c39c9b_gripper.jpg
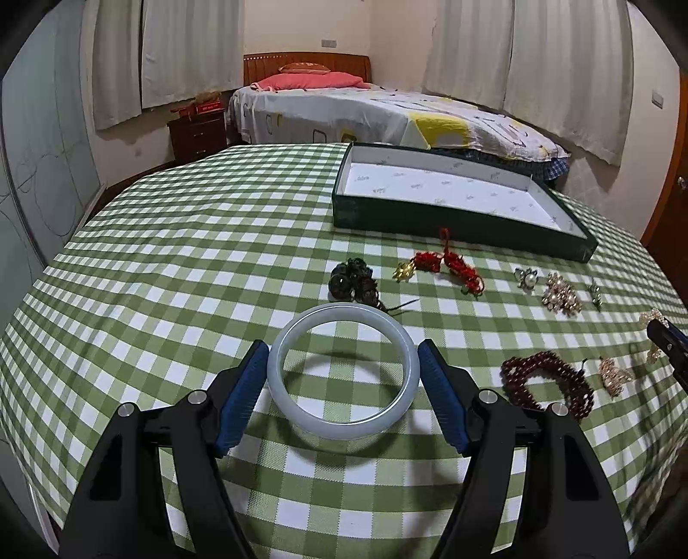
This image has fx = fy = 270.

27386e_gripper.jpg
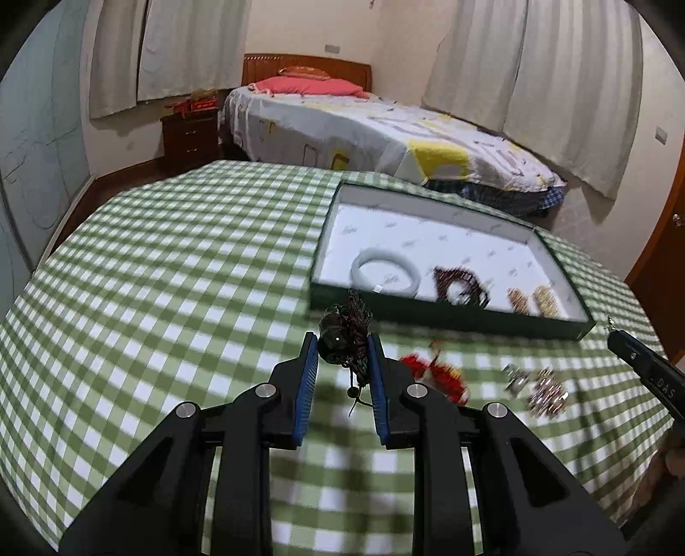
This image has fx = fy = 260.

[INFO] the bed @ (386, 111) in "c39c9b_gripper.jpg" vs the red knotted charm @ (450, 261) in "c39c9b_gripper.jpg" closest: the red knotted charm
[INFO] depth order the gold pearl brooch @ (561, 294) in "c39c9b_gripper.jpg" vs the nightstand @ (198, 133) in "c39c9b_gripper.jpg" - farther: the nightstand
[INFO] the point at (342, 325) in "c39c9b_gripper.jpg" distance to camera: 16.4 cm
